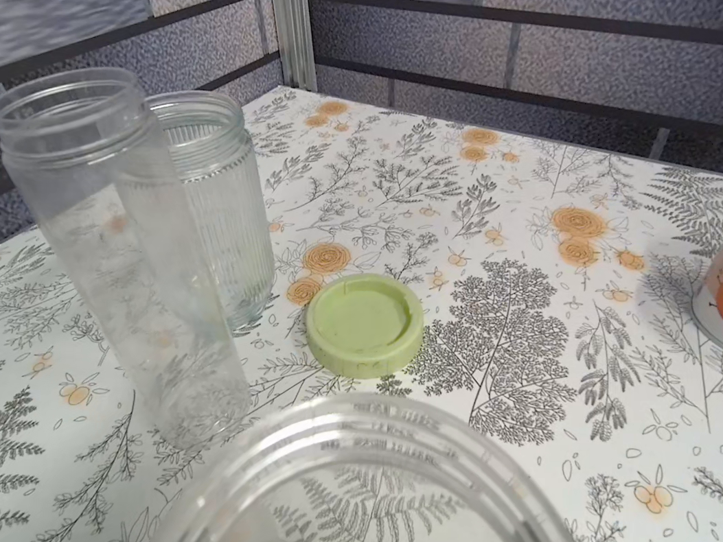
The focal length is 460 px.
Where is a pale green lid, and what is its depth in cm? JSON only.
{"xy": [364, 315], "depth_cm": 32.1}
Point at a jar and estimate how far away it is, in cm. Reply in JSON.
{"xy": [199, 118], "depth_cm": 28.2}
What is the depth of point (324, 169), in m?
0.49
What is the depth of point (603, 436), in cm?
25.8
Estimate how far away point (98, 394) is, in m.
0.29
